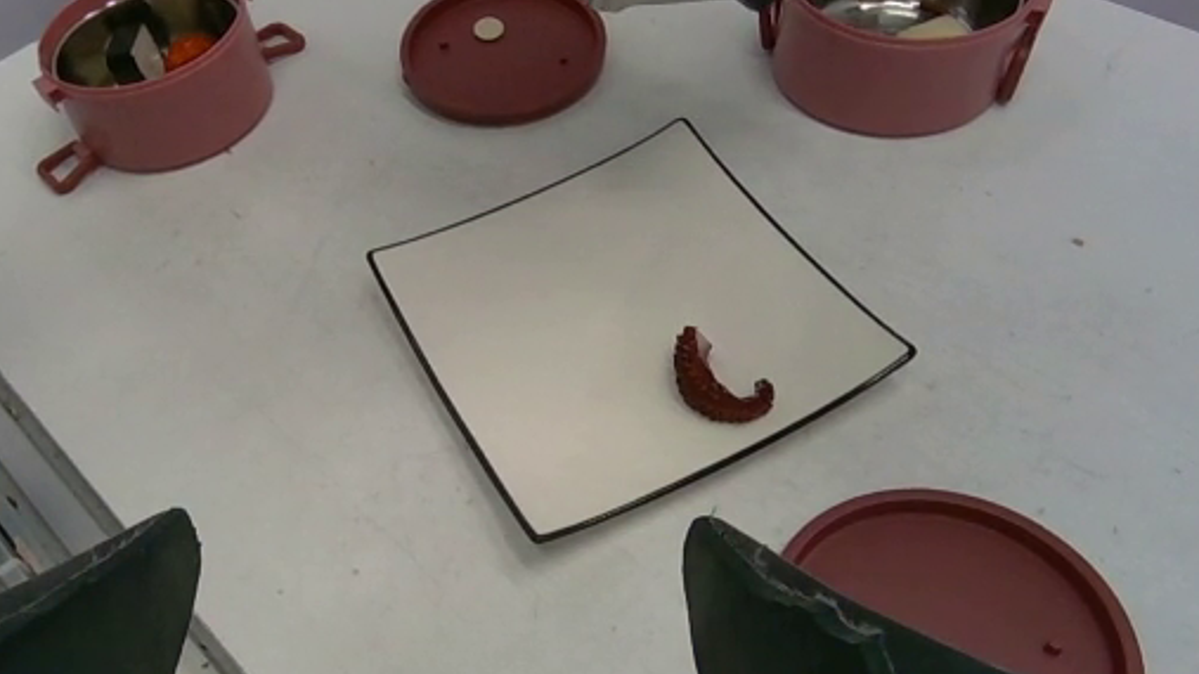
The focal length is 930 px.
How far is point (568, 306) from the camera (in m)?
0.52
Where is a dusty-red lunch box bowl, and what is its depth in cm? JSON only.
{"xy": [188, 79], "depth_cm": 59.1}
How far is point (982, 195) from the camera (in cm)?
53.7
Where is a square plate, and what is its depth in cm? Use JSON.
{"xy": [540, 308], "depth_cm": 51.5}
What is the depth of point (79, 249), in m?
0.60
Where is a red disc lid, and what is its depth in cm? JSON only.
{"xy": [951, 564], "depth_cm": 41.0}
